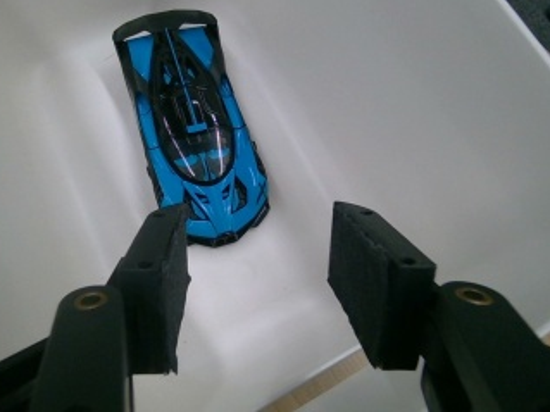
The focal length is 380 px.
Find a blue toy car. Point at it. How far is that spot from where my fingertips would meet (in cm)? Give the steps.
Where the fingertips would meet: at (258, 226), depth ≈ 11.2 cm
Blue toy car: at (206, 164), depth ≈ 21.5 cm
Ahead = object depth - fingertip depth = 21.5 - 11.2 = 10.3 cm
Right of the fingertips ≈ -2.2 cm
Down from the fingertips ≈ -3.0 cm
Distance = √(ahead² + right² + down²) = √(10.3² + (-2.2)² + (-3.0)²) = 11.0 cm
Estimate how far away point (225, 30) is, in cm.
26.7
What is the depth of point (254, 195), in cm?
22.0
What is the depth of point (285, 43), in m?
0.25
